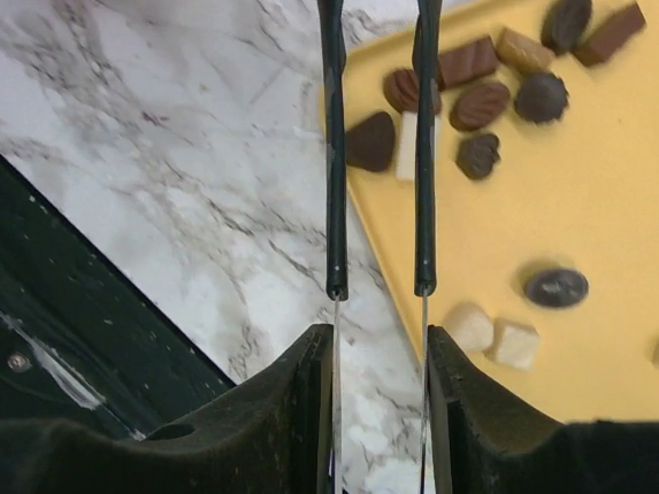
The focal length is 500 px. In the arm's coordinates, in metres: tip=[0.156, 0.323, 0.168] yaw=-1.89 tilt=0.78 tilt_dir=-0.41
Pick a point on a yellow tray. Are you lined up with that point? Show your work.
Yellow tray: pixel (610, 198)
Where the gripper would land if lowered vertically: (370, 279)
Error right in the image ≈ 0.147 m
Error up in the image ≈ 0.048 m
Image right, in the arm's axes = (cos(yaw), sin(yaw)) = (cos(-1.89), sin(-1.89)) = (-0.314, -0.949)
Image up, in the arm's axes = (-sin(yaw), cos(yaw)) = (0.949, -0.314)
Move = error right × image right + error up × image up = 0.147 × (-0.314, -0.949) + 0.048 × (0.949, -0.314) = (-0.001, -0.155) m
New position = tip + move = (0.156, 0.323) + (-0.001, -0.155) = (0.155, 0.168) m
Distance to move = √((-0.001)² + (-0.155)²) = 0.155 m
Lined up (within 0.02 m)? 0.155 ≥ 0.02, so no
